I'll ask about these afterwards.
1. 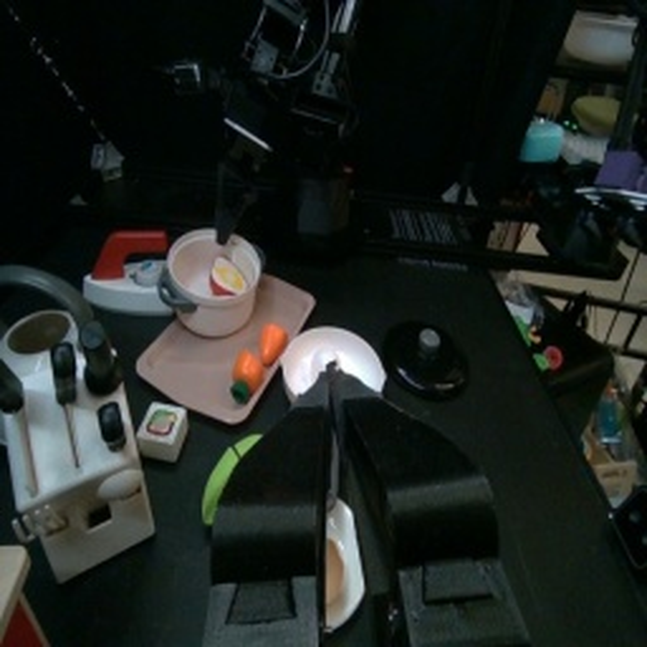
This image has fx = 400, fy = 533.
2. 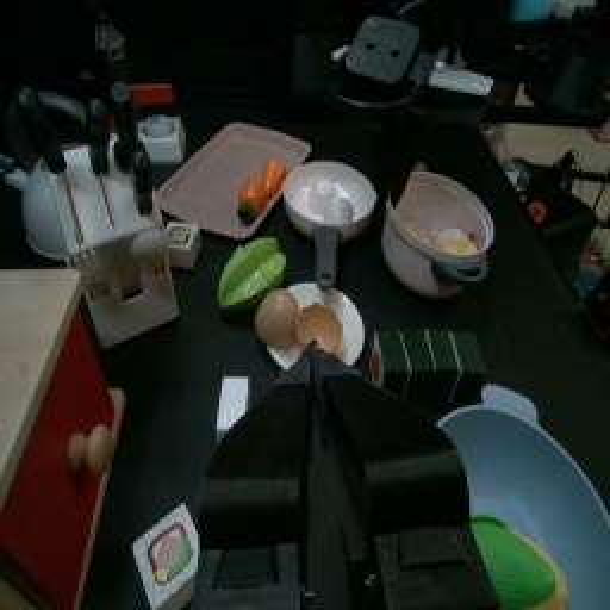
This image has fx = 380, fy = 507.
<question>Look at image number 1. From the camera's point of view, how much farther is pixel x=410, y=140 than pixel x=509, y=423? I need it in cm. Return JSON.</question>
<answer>{"answer_cm": 33.3}</answer>
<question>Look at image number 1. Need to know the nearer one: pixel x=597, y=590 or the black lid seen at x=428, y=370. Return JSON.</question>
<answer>{"answer": "pixel x=597, y=590"}</answer>
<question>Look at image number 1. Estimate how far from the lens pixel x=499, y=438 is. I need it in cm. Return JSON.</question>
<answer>{"answer_cm": 44.9}</answer>
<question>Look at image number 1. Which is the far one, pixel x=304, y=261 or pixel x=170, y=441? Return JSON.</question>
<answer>{"answer": "pixel x=304, y=261"}</answer>
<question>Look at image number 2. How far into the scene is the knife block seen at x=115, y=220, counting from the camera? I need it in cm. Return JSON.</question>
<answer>{"answer_cm": 29.6}</answer>
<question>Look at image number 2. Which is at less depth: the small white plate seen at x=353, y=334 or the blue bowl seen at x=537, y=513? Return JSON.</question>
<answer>{"answer": "blue bowl"}</answer>
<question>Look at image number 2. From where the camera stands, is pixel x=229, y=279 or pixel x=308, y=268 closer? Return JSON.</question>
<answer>{"answer": "pixel x=229, y=279"}</answer>
